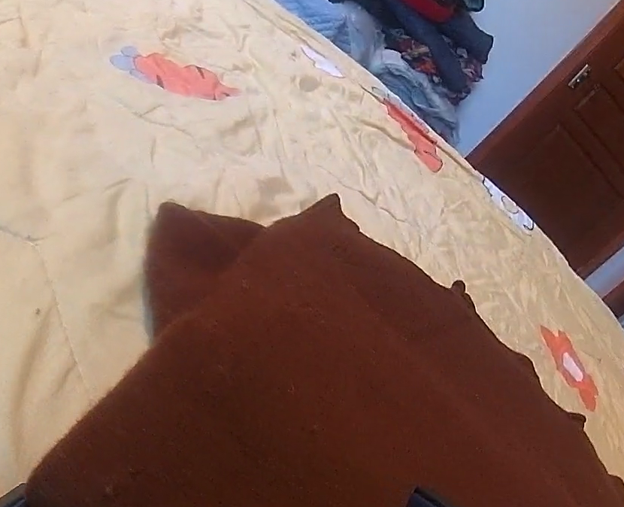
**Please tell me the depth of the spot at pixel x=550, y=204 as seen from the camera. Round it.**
235 centimetres, roughly.

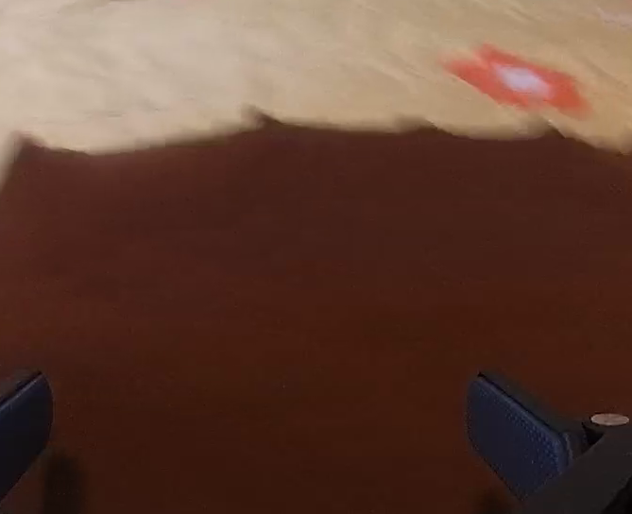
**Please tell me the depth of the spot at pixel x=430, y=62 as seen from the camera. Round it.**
46 centimetres, roughly.

